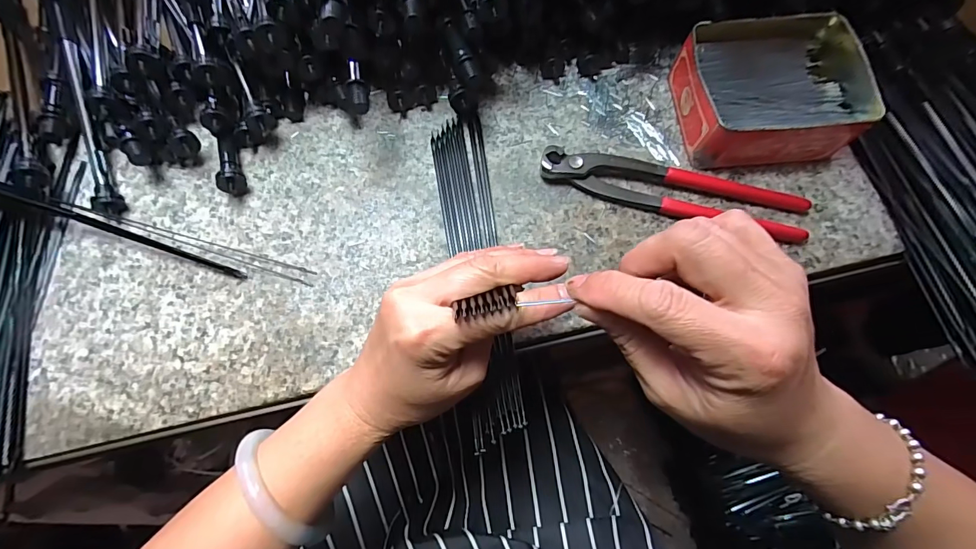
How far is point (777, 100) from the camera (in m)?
0.304
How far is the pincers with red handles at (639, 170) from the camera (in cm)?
32.5
